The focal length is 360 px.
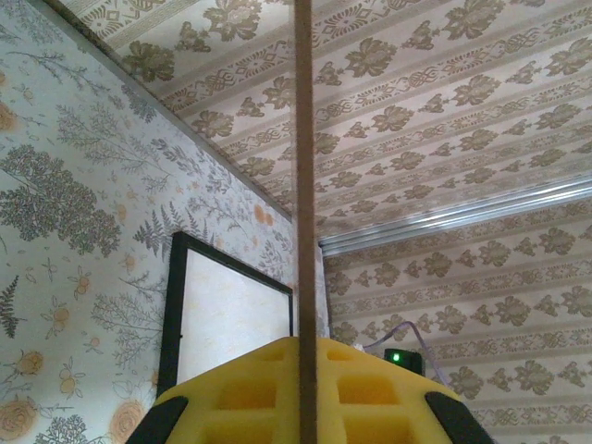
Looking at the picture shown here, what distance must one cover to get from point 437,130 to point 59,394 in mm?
659

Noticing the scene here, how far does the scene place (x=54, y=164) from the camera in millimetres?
347

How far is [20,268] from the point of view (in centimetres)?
29.7

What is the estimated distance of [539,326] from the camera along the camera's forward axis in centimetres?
78.2

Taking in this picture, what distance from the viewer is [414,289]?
3.047ft

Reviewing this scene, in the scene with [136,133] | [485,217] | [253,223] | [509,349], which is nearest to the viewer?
[136,133]

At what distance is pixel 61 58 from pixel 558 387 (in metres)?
1.00

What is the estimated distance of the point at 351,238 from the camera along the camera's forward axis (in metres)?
1.03

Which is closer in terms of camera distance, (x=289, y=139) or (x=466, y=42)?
(x=466, y=42)

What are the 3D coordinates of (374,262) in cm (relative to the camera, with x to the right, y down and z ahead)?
(20.9, 11.1, 100.6)

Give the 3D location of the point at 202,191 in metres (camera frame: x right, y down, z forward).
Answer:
(-0.152, -0.048, 0.563)

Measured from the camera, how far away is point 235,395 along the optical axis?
7.1 cm

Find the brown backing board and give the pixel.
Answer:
(302, 186)

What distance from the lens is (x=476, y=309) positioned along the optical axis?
2.779 ft

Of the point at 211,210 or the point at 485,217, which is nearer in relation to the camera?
the point at 211,210

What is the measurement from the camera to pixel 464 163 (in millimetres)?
757

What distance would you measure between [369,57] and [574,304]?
0.69m

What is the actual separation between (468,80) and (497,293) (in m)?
0.53
